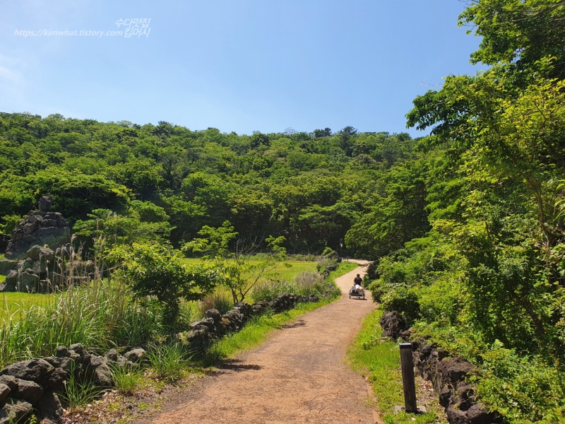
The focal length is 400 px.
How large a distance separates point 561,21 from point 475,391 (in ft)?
22.4

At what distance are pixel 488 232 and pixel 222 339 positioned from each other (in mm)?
6942

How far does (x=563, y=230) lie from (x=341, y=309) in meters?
12.9

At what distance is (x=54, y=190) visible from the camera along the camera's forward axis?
44.8m

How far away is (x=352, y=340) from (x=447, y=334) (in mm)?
4813

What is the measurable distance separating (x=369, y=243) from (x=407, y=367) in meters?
26.3

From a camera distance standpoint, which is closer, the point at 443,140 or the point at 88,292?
the point at 88,292

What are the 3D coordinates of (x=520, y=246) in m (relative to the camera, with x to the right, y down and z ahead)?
(3.06, 0.44, 5.13)

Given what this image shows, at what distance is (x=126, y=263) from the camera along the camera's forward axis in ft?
27.1

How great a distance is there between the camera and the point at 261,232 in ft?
191

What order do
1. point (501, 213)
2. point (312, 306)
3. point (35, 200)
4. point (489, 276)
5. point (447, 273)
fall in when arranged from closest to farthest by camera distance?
point (489, 276)
point (501, 213)
point (447, 273)
point (312, 306)
point (35, 200)

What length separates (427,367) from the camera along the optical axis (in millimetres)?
6980

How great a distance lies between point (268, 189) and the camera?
6500 cm

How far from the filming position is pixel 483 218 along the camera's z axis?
5.79m

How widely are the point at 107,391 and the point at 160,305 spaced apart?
2756 mm

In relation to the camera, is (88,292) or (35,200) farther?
(35,200)

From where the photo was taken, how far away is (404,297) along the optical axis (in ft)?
32.0

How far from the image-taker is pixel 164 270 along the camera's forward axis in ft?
27.0

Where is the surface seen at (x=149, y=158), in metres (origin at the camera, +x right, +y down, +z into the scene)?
(-25.30, -10.13, 75.81)

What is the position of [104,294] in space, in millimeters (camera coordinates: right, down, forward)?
(-3486, 1615, 7828)

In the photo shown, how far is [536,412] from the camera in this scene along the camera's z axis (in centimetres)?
379

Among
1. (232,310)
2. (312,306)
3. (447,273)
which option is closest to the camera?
(447,273)

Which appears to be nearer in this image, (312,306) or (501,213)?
(501,213)
